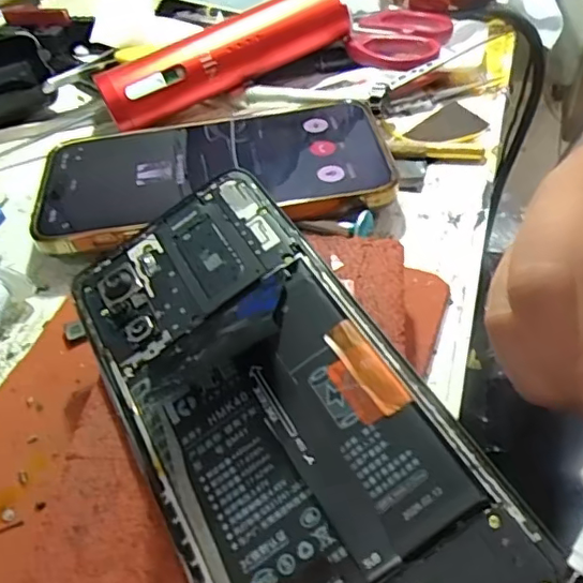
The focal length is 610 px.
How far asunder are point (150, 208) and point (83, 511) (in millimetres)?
141

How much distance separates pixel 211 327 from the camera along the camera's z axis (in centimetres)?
18.3

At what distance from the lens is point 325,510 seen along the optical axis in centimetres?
14.5

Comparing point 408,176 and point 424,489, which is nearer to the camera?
point 424,489

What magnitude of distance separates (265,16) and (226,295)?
0.211 meters

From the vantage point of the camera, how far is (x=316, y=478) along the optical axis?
0.488ft

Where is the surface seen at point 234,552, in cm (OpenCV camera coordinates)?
(-1.4, 6.3, 14.7)

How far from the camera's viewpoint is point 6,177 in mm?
326

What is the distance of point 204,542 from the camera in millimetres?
151

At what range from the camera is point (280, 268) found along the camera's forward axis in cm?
18.5

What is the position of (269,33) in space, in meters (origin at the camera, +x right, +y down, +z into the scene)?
(-0.012, -0.141, 0.334)

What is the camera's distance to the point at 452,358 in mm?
228

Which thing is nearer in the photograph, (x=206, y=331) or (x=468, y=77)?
(x=206, y=331)

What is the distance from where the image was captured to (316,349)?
0.548 feet

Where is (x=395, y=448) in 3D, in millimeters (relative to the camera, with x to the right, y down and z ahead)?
(25, 38, 147)

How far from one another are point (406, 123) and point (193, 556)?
0.835 ft

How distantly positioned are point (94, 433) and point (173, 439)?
0.096 feet

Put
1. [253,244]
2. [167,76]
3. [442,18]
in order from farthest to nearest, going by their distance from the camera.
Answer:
[442,18] > [167,76] > [253,244]

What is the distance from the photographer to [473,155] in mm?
304

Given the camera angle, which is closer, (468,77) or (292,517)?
(292,517)

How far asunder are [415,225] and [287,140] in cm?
7.3

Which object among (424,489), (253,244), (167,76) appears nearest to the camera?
(424,489)

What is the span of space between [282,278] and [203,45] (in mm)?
200
